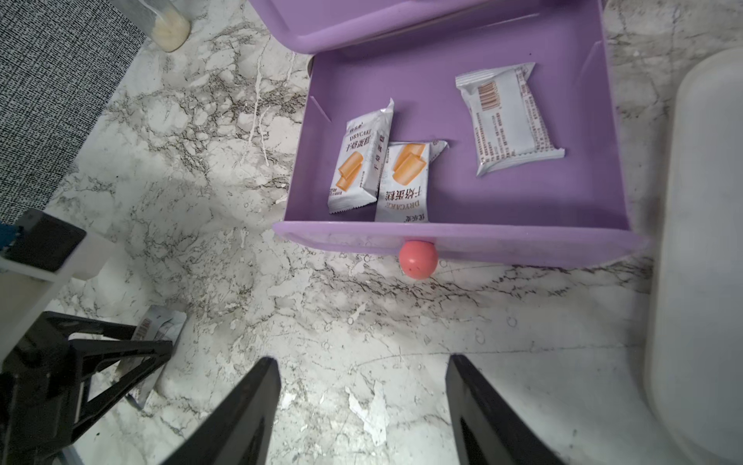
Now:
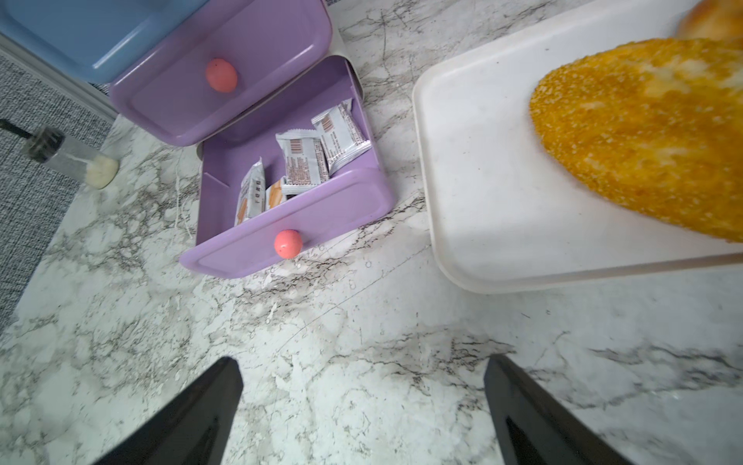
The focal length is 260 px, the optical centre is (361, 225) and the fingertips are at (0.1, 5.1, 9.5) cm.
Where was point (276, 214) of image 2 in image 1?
[417, 231]
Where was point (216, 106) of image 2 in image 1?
[362, 11]
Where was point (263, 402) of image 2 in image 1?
[329, 414]
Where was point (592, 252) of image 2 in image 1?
out of view
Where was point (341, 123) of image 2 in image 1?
[516, 104]
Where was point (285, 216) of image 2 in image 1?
[429, 236]
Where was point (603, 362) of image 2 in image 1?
out of view
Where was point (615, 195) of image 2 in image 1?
out of view
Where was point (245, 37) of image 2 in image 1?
out of view
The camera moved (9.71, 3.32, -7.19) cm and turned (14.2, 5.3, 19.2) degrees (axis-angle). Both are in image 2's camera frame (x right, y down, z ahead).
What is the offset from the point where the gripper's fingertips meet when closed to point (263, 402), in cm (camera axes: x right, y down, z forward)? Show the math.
Same point in image 1: (329, 414)
Lens distortion: small
With the camera's turn undone = (329, 414) rotated by (-14.2, -5.3, -19.2) degrees = (387, 542)
Shift in y = 542 - 402 = 140 px
Pixels from centre = 542 - 225 = 317 px
Depth = (focal length * move down - pixels from centre * move ahead) / shift = (260 * 3.32 - 317 * (-7.19)) / 140 = (863.2 - (-2279.23)) / 140 = 3142.43 / 140 = 22.4 cm
Right of the camera ~ -8.4 cm
Down from the camera ~ 14.2 cm
Offset = (right, down, depth) - fingertips = (-8.4, 14.2, 22.4) - (0.1, 5.1, 9.5) = (-8.5, 9.1, 12.9) cm
If I closed now, would that point be between the fingertips? no
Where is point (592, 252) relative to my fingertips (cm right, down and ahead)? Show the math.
Same point in image 1: out of view, so can't triangulate
Estimated depth ~ 17.0 cm
Right of the camera ~ 15.1 cm
Down from the camera ~ 1.6 cm
Offset = (right, down, depth) - fingertips = (15.1, 1.6, 17.0) - (0.1, 5.1, 9.5) = (15.0, -3.5, 7.5) cm
If I closed now, would that point be between the fingertips? no
